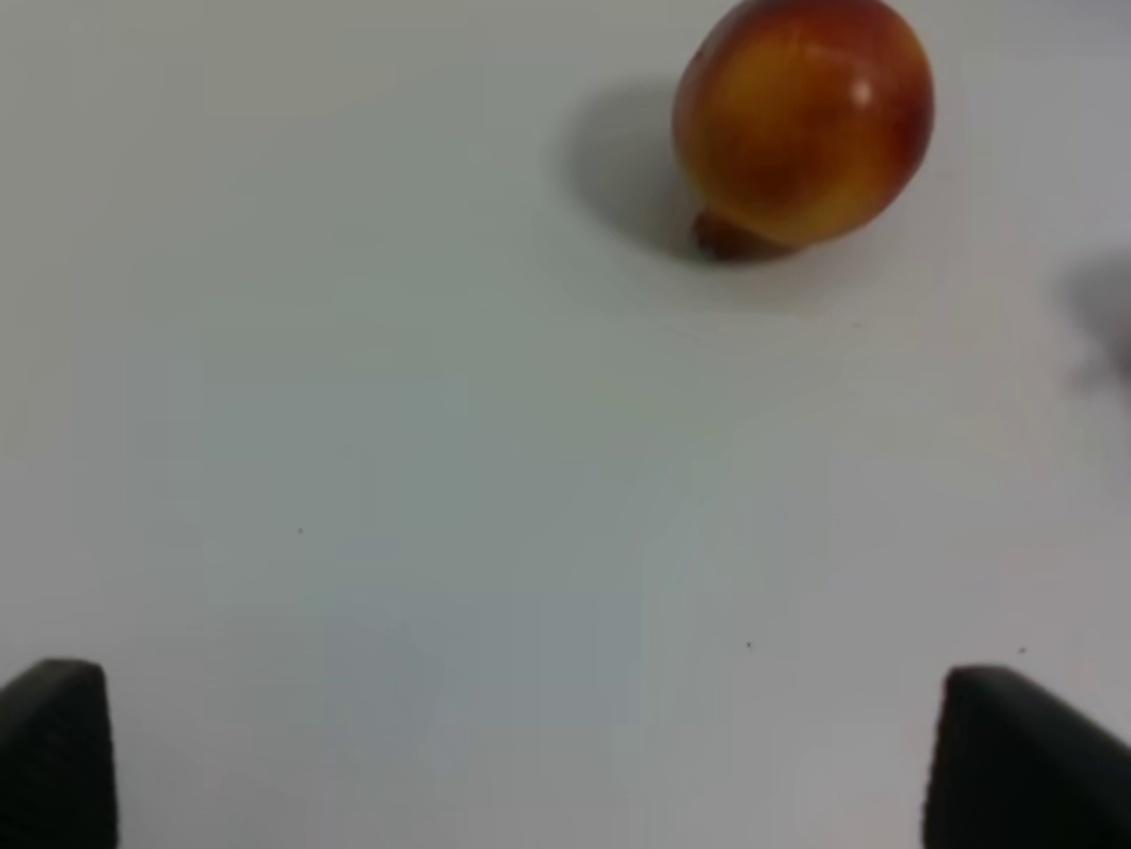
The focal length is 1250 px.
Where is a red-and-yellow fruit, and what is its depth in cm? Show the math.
Pixel: (804, 116)
Endpoints: (672, 144), (933, 86)
Size in pixels = sqrt((933 - 672)^2 + (144 - 86)^2) = 267 px
Actual size ≈ 7.6 cm
Depth = focal length * actual size / size in pixels = 1250 * 7.6 / 267 = 35.6 cm
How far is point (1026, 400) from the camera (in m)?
0.393
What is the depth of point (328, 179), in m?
0.429
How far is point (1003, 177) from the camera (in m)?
0.438
